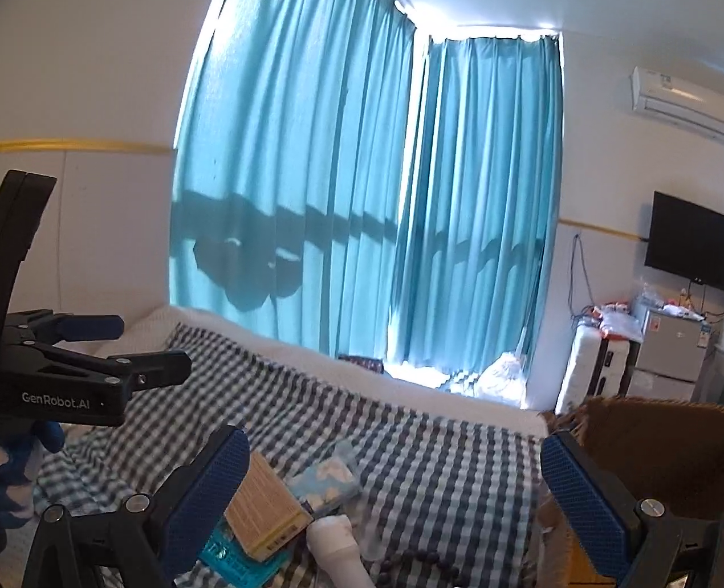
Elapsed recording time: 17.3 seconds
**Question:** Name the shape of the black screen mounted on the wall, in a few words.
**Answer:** A flat rectangle

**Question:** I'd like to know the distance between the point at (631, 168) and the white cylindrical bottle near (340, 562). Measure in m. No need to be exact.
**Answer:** Roughly 2.2 m.

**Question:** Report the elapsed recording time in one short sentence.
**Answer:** The elapsed recording time is 17.3 seconds.

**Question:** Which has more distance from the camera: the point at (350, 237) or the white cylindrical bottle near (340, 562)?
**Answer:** The point at (350, 237).

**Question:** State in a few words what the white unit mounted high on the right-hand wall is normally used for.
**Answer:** Cooling the room's air

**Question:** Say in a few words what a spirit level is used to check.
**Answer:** Whether a surface is level

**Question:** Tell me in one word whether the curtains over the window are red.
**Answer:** Teal

